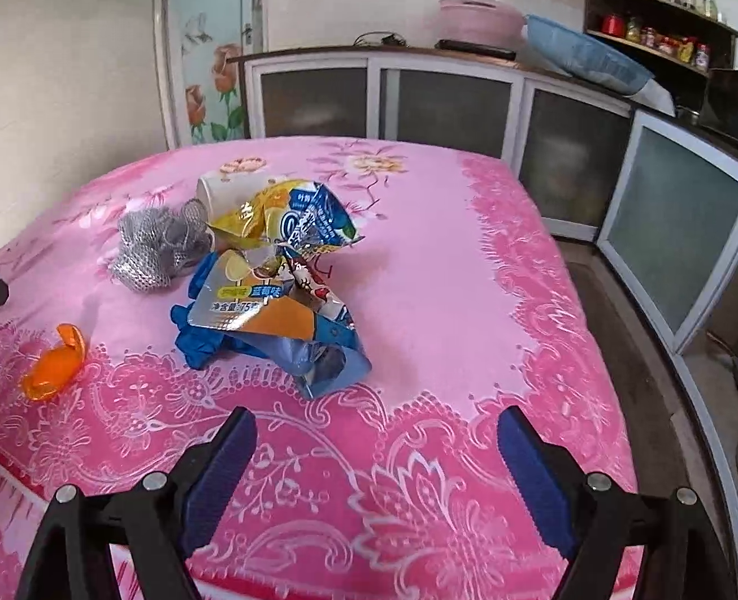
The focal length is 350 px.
1. Is pixel column 396, row 525 farther from the camera than pixel column 530, row 463, or is it the other way around? Use a full sentence.
Of pixel column 396, row 525 and pixel column 530, row 463, the one sitting further away is pixel column 396, row 525.
2. what depth is pixel column 99, row 328 at
Use a full sentence.
As far as I can tell, pixel column 99, row 328 is 221 mm from the camera.
3. Which sits closer to the camera, pixel column 307, row 152 or pixel column 404, row 248, in this frame? Use a full sentence.
Of pixel column 307, row 152 and pixel column 404, row 248, the lower depth value goes to pixel column 404, row 248.
4. how far away is pixel column 604, row 87 from pixel column 530, row 463
Use a full sentence.
A string stretched from pixel column 530, row 463 to pixel column 604, row 87 would measure 1339 mm.
